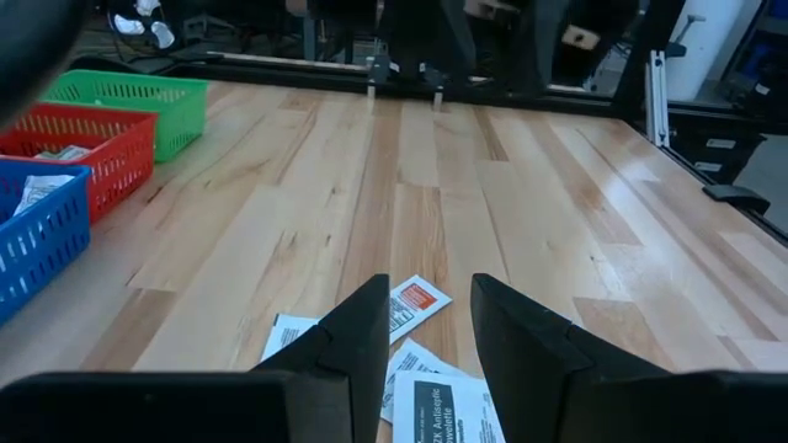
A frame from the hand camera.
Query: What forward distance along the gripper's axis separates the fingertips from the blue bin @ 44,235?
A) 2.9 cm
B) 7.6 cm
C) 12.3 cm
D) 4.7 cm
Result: C) 12.3 cm
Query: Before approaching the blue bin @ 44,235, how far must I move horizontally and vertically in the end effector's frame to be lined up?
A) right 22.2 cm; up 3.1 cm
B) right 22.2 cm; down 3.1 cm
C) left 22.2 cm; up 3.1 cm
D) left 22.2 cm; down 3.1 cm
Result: D) left 22.2 cm; down 3.1 cm
